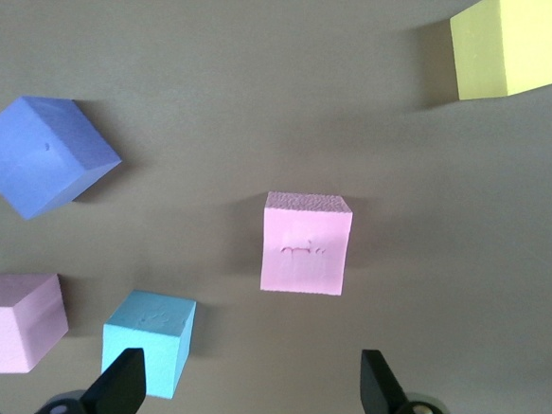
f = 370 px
Prompt: My fingers vs the yellow block at [513, 45]: how far apart, left to right? Answer in a sentence.
Response: Seen from the wrist camera, the yellow block at [513, 45] is offset from the fingertips by 0.154 meters right.

Prompt: My fingers vs the pink block at [17, 310]: how far apart, left to right? Answer in a sentence.
Response: Seen from the wrist camera, the pink block at [17, 310] is offset from the fingertips by 0.189 meters left.

Prompt: My fingers vs the small pink matte foam cube at [307, 226]: how far apart, left to right? Answer in a sentence.
Response: Seen from the wrist camera, the small pink matte foam cube at [307, 226] is offset from the fingertips by 0.032 meters right.

Prompt: My fingers vs the purple block at [42, 153]: how far apart, left to right? Answer in a sentence.
Response: Seen from the wrist camera, the purple block at [42, 153] is offset from the fingertips by 0.145 meters left.

